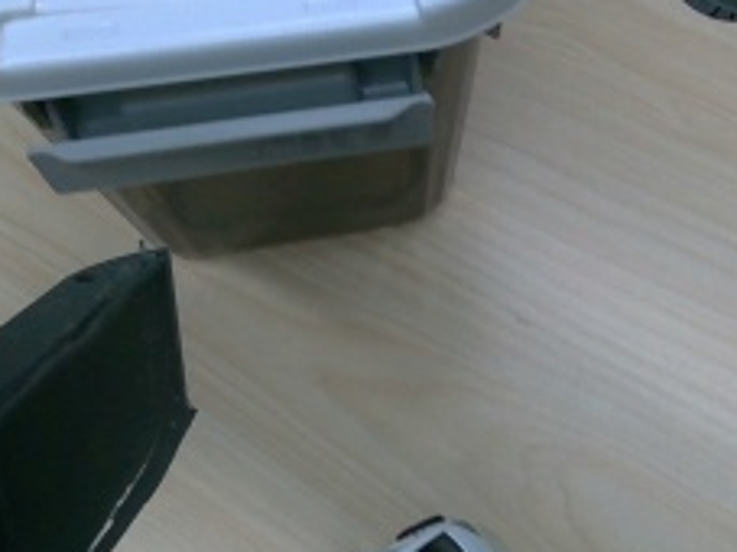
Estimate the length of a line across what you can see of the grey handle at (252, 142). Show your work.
Real span: about 9.1 cm
Edge pixels: (39, 171), (431, 119)
Apparent span = sqrt((431 - 39)^2 + (171 - 119)^2) = 395 px
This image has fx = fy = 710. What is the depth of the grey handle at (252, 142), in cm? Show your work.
Depth = focal length * real span / apparent span = 710 * 9.1 / 395 = 16.4 cm
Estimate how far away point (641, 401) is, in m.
0.247
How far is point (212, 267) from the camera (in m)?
0.272
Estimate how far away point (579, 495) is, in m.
0.231
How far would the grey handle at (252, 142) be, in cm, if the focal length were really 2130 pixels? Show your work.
Depth = focal length * real span / apparent span = 2130 * 9.1 / 395 = 49.1 cm
